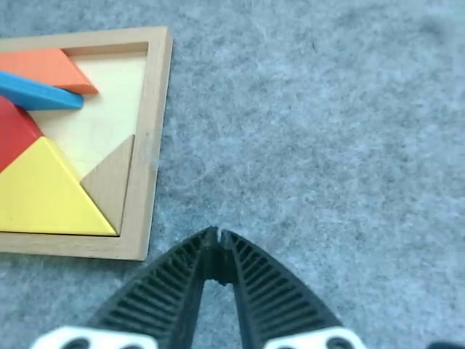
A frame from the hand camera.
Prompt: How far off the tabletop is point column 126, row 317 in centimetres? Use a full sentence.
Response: Relative to the tabletop, the height of point column 126, row 317 is 6.1 centimeters.

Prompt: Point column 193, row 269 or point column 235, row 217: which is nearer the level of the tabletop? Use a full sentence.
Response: Of point column 193, row 269 and point column 235, row 217, point column 235, row 217 is lower.

